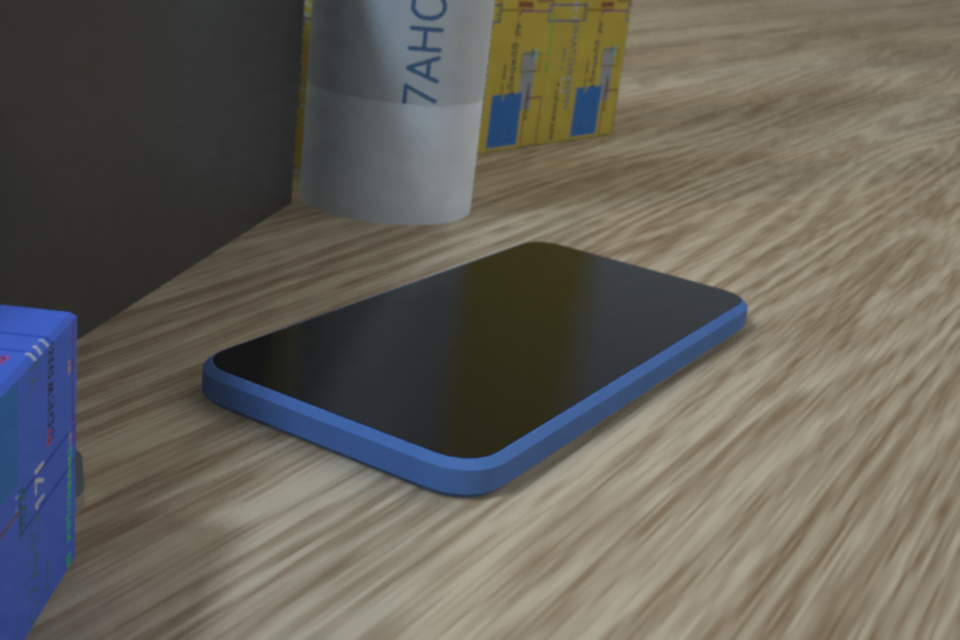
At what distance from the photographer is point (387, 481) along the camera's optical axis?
0.24m

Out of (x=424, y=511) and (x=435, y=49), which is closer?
(x=424, y=511)

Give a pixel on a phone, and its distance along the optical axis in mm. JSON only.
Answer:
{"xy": [475, 363], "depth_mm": 280}

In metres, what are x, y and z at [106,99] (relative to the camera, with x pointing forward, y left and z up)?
(0.282, 0.084, 0.050)

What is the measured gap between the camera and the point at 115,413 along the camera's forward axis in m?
0.25

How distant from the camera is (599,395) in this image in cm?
27.3

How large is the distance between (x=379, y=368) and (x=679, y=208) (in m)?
0.24

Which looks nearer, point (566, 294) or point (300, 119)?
point (566, 294)

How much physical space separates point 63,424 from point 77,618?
2.9 centimetres

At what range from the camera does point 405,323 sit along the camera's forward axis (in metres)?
0.30

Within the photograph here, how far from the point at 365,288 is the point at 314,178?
0.08 metres

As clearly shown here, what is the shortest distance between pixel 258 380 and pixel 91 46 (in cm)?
8.2

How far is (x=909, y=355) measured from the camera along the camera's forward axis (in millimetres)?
347

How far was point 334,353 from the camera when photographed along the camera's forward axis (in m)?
0.28

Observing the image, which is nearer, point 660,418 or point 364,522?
point 364,522

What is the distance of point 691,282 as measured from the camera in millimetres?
360

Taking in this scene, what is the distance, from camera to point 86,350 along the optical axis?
28.3 centimetres

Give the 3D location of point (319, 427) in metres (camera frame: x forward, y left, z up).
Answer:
(0.247, 0.032, -0.021)
